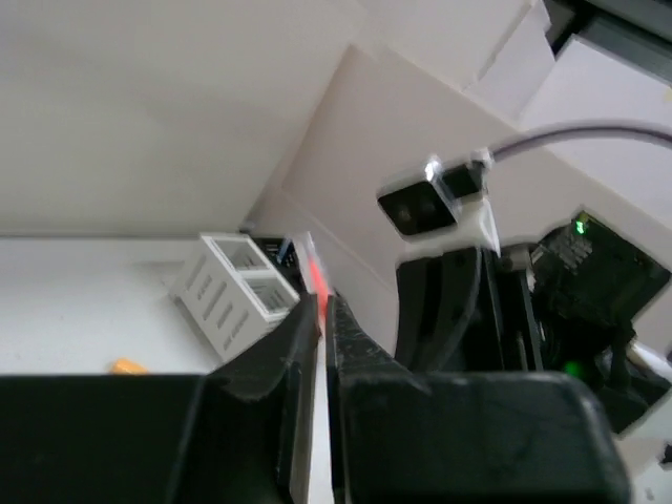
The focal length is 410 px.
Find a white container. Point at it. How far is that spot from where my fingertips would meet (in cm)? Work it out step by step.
Where the fingertips would meet: pixel (322, 302), depth ≈ 14.9 cm
White container: pixel (236, 296), depth ≈ 60.4 cm
Ahead = object depth − fingertip depth = 60.4 − 14.9 = 45.5 cm
Right of the fingertips ≈ -14.4 cm
Down from the fingertips ≈ 4.1 cm
Distance = √(ahead² + right² + down²) = √(45.5² + (-14.4)² + 4.1²) = 47.9 cm
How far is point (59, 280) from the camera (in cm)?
58.5
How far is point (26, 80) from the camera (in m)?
0.496
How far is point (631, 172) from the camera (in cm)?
118.4
